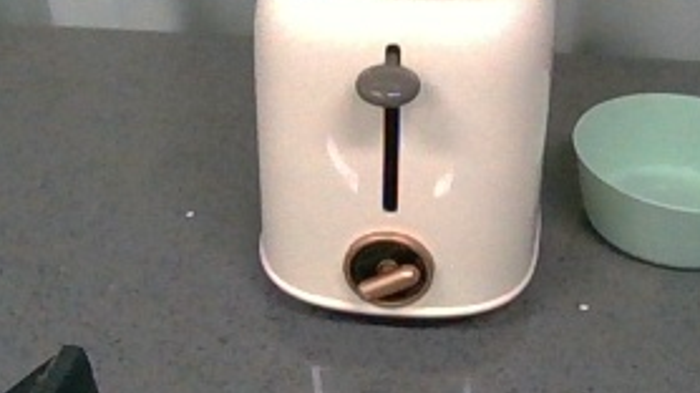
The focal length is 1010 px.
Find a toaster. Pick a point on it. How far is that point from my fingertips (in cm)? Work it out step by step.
Where the fingertips would meet: pixel (487, 390), depth ≈ 10.2 cm
Toaster: pixel (404, 74), depth ≈ 37.3 cm
Forward = object depth - fingertip depth = 37.3 - 10.2 = 27.1 cm
Right of the fingertips ≈ -0.7 cm
Down from the fingertips ≈ -6.0 cm
Distance = sqrt(forward^2 + right^2 + down^2) = sqrt(27.1^2 + (-0.7)^2 + (-6.0)^2) = 27.8 cm
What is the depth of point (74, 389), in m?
0.094
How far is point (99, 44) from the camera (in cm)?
74.0
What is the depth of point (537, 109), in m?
0.416
